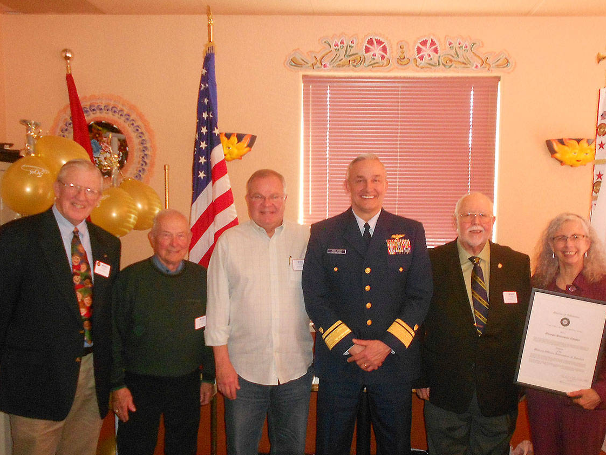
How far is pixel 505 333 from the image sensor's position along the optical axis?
6.49 ft

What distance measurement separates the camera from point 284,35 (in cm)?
403

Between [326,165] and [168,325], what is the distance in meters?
2.49

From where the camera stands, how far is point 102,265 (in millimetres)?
2120

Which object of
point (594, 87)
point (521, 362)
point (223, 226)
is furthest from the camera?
point (594, 87)

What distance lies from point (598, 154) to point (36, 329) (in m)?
3.46

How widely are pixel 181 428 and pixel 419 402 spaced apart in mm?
1591

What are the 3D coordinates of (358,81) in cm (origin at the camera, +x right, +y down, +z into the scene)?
(53, -140, 409)

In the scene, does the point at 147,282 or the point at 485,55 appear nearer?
the point at 147,282

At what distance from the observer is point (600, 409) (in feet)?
6.09

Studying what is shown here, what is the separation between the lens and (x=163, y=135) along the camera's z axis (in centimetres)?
418

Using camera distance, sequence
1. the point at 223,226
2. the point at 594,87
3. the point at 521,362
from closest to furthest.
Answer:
1. the point at 521,362
2. the point at 223,226
3. the point at 594,87

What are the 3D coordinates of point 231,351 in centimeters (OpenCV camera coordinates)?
(-35, 61, 212)

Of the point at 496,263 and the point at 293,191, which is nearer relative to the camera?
the point at 496,263

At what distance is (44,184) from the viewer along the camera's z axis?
8.62 feet

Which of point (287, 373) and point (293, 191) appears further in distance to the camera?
point (293, 191)

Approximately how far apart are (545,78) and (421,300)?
3.07 metres

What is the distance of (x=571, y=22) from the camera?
383 cm

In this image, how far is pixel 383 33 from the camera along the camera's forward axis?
3.95 metres

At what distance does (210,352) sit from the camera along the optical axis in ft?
7.29

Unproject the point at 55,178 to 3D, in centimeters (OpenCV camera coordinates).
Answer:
(-157, -31, 278)

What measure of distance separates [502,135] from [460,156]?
42cm

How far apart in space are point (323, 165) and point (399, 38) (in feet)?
4.49
